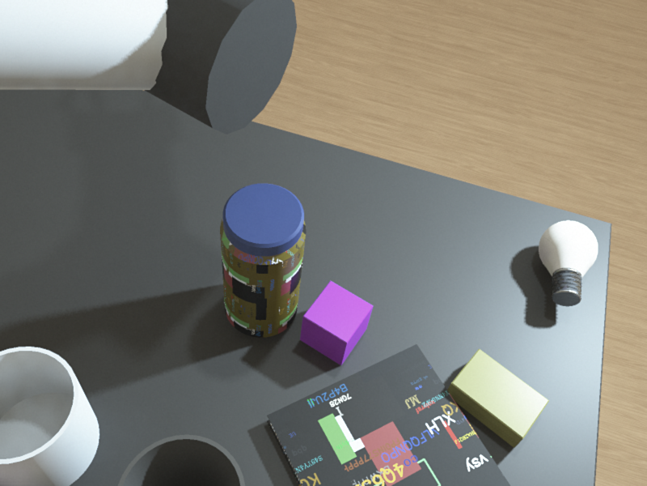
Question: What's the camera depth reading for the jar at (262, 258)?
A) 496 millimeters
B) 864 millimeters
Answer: A)

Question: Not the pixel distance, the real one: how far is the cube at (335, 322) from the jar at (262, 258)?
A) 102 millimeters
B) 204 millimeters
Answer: A)

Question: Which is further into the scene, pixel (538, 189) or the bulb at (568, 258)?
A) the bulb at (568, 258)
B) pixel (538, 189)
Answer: B)

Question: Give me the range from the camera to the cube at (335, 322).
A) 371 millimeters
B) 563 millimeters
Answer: B)

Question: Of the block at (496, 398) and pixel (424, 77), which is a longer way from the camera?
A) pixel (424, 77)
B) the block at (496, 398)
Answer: A)

